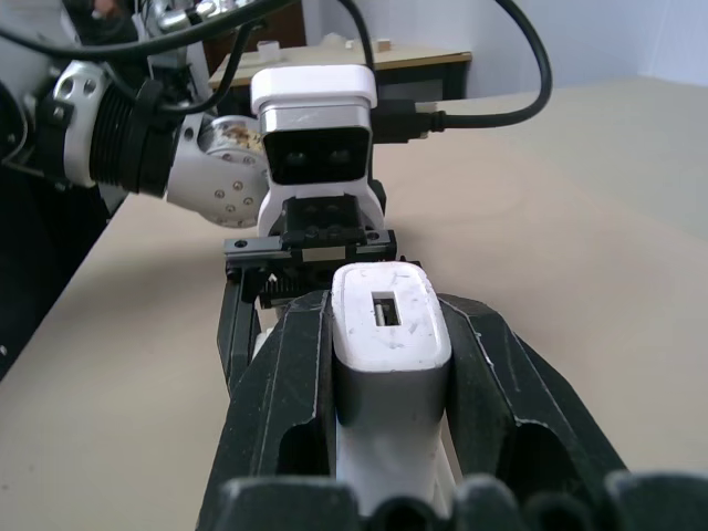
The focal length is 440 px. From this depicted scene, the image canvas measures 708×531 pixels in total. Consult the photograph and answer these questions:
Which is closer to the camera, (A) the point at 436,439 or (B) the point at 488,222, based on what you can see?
(A) the point at 436,439

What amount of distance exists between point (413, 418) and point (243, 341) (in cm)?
9.9

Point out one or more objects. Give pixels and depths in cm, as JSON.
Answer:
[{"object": "charger", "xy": [388, 328], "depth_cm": 8.3}]

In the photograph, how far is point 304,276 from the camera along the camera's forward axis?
0.19m

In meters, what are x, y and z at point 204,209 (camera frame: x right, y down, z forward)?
(-0.085, -0.032, 0.257)

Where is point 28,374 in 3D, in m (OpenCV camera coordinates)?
(-0.160, 0.055, 0.215)

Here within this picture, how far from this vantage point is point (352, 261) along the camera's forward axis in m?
0.18

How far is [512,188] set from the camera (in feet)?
1.23

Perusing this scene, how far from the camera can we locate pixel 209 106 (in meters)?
0.23

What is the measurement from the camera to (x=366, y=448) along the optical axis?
3.39 inches

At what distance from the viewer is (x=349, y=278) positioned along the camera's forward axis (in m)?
0.10

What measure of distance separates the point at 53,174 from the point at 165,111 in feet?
0.23

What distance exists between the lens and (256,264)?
0.607 feet

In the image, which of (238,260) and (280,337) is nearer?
(280,337)

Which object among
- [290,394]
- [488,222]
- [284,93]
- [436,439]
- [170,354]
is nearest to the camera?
[290,394]

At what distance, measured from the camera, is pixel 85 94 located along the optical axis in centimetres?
21.8

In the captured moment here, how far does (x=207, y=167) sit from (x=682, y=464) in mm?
247

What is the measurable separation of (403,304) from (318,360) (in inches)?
1.06
